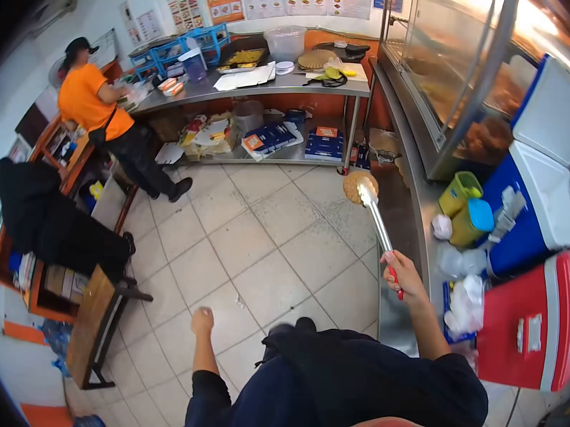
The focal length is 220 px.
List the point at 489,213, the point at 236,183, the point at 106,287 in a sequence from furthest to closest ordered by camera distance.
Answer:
the point at 236,183, the point at 106,287, the point at 489,213

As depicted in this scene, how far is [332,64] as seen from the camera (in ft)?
3.328

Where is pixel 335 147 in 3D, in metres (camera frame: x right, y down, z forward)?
(0.387, -0.522, 1.637)

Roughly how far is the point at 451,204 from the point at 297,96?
5.964 ft

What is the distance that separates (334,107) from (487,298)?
1.878 meters

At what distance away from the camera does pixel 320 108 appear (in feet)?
6.122

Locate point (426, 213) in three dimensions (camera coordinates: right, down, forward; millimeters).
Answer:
(486, -5, 642)

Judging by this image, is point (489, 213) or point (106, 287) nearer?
point (489, 213)

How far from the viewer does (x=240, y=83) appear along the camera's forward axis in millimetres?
1115

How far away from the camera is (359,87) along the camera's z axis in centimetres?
102.2

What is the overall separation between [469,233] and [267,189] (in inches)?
59.41

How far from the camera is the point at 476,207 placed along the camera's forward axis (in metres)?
0.455

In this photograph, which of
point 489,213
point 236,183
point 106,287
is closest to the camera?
point 489,213

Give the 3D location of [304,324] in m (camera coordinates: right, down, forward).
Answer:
(0.113, 0.696, 1.244)

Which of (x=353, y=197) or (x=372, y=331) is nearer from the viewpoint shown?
(x=353, y=197)

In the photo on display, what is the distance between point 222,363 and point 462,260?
1429mm

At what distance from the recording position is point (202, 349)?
1.449ft

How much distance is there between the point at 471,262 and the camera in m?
0.487

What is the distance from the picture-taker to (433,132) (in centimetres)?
60.0

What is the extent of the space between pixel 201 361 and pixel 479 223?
81.4 centimetres

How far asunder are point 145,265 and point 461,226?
2169 mm

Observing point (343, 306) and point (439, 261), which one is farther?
point (343, 306)

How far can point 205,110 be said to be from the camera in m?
1.890
